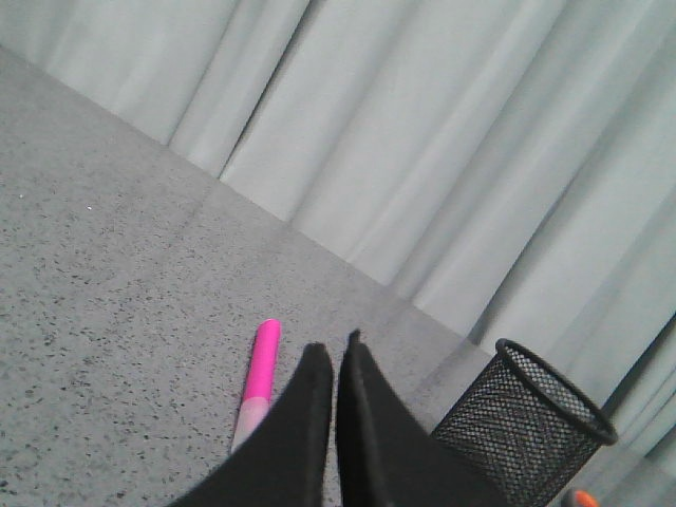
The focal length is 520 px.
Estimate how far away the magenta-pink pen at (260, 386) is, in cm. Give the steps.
Actual size ≈ 1.5 cm
Edges: (246, 384), (272, 389)
Size in the image = sqrt((272 - 246)^2 + (389 - 384)^2) = 26 px
Distance = focal length * actual size / size in the image = 520 * 1.5 / 26 = 30.0 cm
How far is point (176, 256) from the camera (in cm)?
39.8
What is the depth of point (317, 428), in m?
0.08
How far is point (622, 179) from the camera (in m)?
0.66
